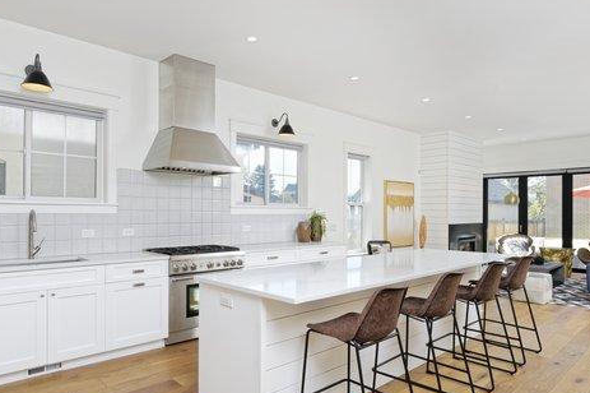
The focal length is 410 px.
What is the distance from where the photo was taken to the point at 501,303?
19.7 feet

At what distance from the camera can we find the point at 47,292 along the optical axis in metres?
3.04

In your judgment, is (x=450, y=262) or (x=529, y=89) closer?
(x=450, y=262)

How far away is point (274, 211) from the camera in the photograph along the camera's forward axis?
5.53m

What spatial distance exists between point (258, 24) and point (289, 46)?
0.53m

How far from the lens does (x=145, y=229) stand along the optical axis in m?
4.23

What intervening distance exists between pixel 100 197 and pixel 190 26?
1.86m

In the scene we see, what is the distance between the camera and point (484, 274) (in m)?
3.29

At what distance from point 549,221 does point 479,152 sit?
2.25m

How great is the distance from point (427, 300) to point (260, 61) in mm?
2964

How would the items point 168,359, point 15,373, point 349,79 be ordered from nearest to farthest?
point 15,373, point 168,359, point 349,79

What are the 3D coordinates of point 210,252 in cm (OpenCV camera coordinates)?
(-87, 57, 414)

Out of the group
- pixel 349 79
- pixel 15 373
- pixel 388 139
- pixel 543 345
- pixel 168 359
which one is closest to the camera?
pixel 15 373

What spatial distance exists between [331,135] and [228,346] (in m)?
4.53

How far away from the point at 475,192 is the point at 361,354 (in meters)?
6.84

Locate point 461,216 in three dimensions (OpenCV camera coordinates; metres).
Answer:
(3.28, 0.41, 8.39)

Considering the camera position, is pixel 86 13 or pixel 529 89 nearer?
pixel 86 13

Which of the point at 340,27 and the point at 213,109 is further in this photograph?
the point at 213,109

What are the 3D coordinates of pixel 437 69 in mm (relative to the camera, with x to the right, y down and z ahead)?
(1566, -1395, 4765)

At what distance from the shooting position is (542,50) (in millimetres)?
4257

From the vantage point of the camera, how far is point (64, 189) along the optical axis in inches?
151

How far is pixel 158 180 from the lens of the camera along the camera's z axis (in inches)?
171

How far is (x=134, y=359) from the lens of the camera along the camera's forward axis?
349 centimetres
